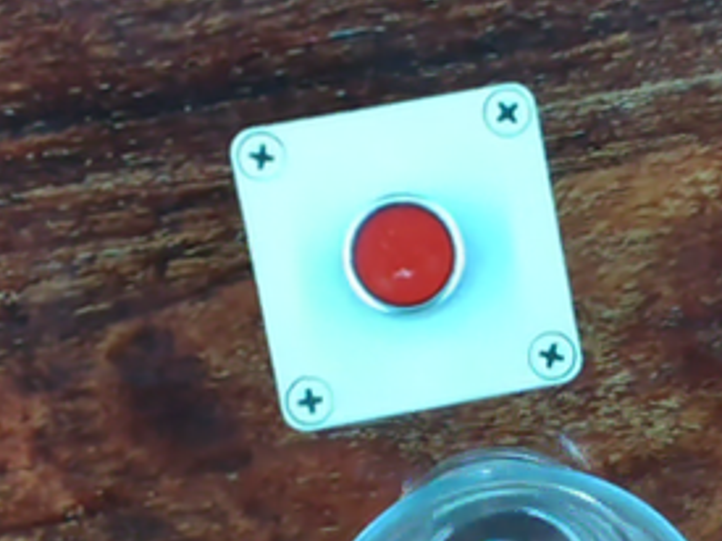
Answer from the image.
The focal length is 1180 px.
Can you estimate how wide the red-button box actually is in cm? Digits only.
2.4
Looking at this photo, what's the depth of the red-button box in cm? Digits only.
27.4
